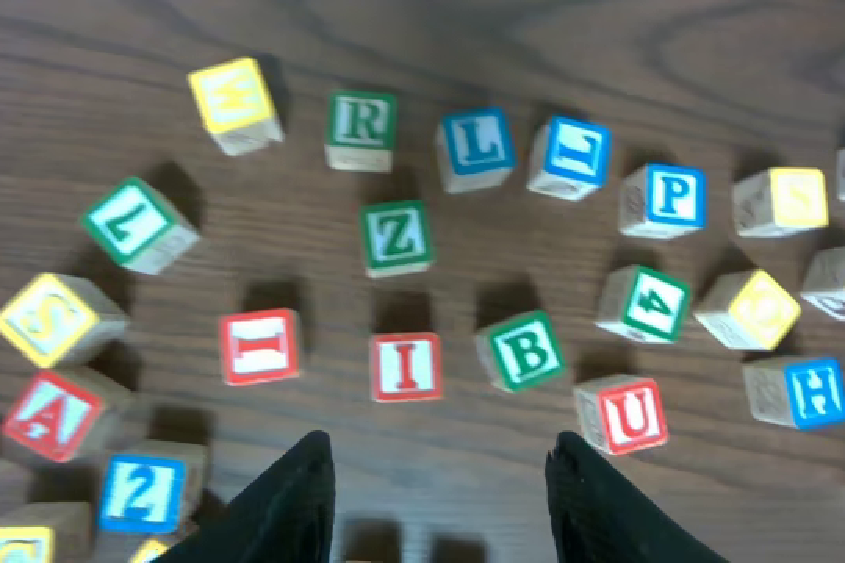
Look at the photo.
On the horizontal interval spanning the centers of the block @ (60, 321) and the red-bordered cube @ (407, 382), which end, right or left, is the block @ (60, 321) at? Left
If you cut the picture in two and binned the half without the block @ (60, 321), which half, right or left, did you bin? Right
